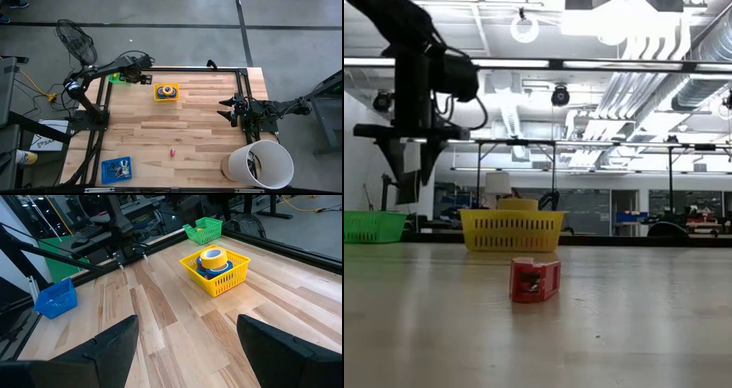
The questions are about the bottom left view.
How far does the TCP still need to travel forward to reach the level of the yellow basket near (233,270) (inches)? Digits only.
10.3
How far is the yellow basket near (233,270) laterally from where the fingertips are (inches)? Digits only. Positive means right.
4.5
